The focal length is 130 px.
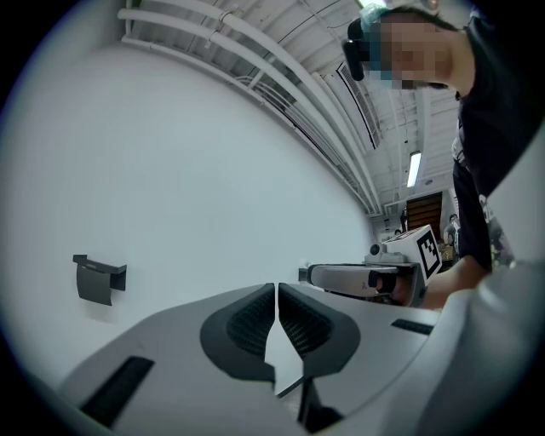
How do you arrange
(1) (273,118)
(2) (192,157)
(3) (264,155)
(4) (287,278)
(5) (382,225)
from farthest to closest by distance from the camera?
1. (5) (382,225)
2. (1) (273,118)
3. (3) (264,155)
4. (4) (287,278)
5. (2) (192,157)

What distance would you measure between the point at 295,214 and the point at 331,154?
1366 millimetres

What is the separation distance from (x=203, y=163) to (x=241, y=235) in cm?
43.7

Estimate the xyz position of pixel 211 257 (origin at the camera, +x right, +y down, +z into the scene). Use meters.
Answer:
(-0.284, 0.180, 0.536)

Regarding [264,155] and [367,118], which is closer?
[264,155]

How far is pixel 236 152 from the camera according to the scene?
30.01 inches

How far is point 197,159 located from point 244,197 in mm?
335

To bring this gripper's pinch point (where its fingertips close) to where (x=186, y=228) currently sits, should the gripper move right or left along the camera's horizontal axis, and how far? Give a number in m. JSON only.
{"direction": "left", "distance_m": 0.384}

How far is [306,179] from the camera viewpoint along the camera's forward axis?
130.0cm

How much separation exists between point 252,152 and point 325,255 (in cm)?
116.7

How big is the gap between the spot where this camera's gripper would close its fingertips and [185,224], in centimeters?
54.6

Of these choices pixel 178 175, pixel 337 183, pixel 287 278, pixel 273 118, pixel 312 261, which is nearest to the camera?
pixel 178 175

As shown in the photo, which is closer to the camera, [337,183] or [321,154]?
[321,154]

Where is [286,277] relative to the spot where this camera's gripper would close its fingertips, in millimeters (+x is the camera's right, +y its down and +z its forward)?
(75, 345, 704)

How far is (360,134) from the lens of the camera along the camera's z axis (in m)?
1.392

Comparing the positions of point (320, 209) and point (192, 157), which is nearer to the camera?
point (192, 157)

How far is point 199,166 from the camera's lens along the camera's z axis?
0.582 metres

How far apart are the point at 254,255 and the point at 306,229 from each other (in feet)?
1.859

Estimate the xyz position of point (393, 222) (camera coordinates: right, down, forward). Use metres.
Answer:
(4.686, 0.186, 3.964)

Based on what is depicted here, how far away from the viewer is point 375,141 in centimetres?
139.3

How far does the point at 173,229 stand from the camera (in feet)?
1.480

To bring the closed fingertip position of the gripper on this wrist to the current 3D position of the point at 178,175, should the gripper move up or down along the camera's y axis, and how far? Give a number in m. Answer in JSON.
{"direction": "up", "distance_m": 0.249}

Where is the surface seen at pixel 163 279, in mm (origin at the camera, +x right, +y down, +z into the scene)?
(-429, 241, 381)

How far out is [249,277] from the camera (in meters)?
0.640

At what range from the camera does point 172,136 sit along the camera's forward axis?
49.3cm

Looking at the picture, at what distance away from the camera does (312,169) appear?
1477 mm

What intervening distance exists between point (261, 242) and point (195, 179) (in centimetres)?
49.5
